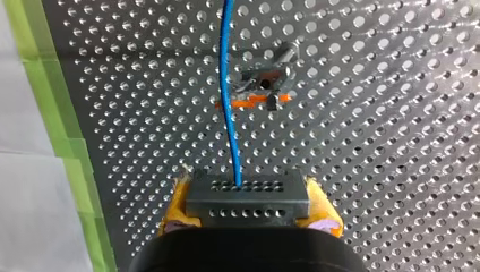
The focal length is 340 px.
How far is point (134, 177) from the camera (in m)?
0.416
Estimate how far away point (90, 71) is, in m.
0.377
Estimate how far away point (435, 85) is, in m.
0.297
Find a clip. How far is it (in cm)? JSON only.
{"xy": [263, 79], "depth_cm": 20.7}
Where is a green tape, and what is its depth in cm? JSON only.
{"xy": [45, 113], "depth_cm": 41.2}
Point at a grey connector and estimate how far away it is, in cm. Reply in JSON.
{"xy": [246, 193], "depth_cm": 11.5}
